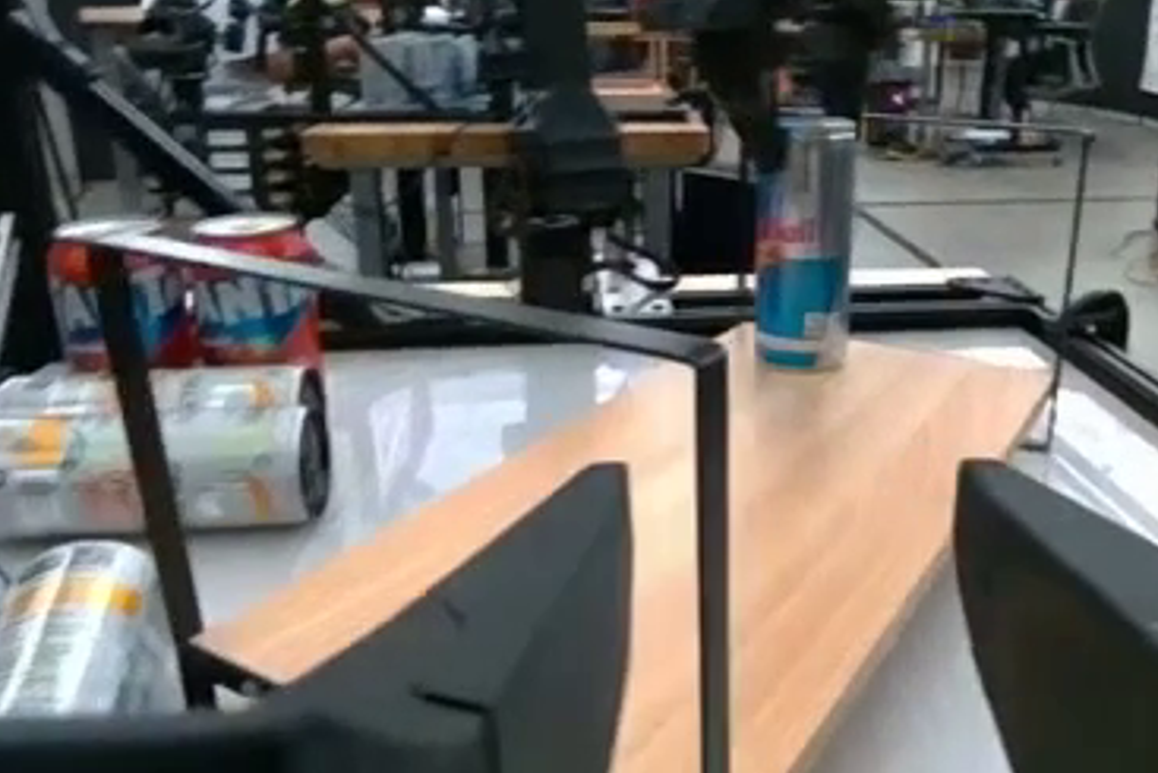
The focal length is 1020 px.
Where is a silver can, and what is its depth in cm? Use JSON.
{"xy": [42, 477], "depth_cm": 46.8}
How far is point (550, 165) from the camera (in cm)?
70.2
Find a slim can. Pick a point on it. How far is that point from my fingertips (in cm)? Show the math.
Where the fingertips would meet: at (795, 529), depth ~ 10.9 cm
Slim can: at (806, 194), depth ~ 54.8 cm
Ahead = object depth - fingertip depth = 54.8 - 10.9 = 43.9 cm
Right of the fingertips ~ 4.9 cm
Down from the fingertips ~ -10.6 cm
Straight-line distance = sqrt(ahead**2 + right**2 + down**2) = sqrt(43.9**2 + 4.9**2 + (-10.6)**2) = 45.4 cm
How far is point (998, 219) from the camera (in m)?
3.78
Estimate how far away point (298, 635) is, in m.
0.34
